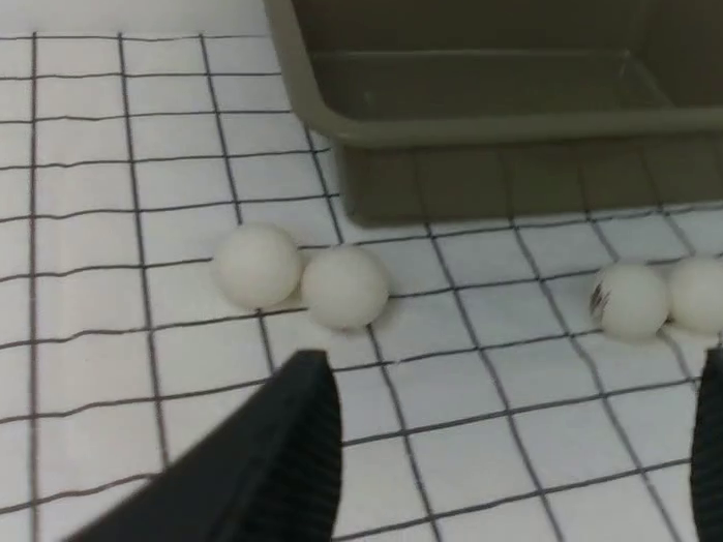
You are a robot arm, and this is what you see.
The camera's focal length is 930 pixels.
Input: How wide do my fingers need to spread to hold the plain ball near (254, 264)? A rough figure will do.
Output: 41 mm.
Input: I want to know how far the plain ball near (254, 264) is from the camera. A rough figure will do.
Output: 428 mm.
